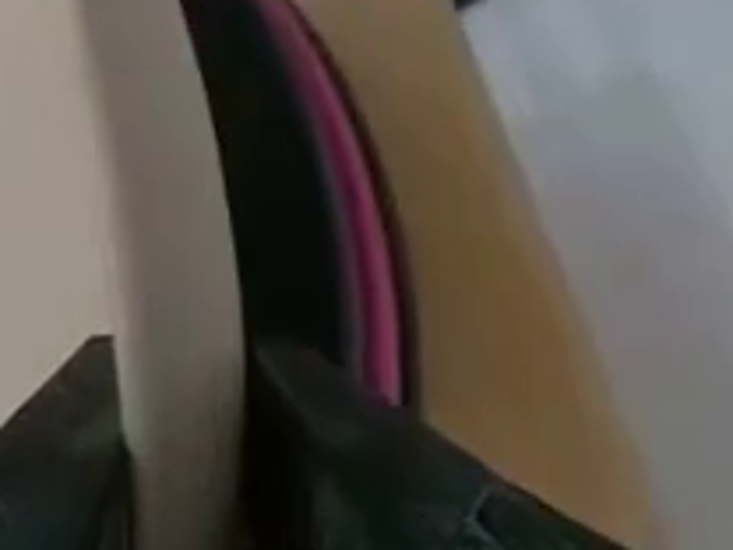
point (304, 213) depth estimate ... 15.2 cm
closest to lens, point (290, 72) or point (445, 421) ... point (290, 72)
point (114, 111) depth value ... 8.1 cm
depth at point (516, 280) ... 18.7 cm
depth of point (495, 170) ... 19.2 cm
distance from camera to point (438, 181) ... 19.4 cm
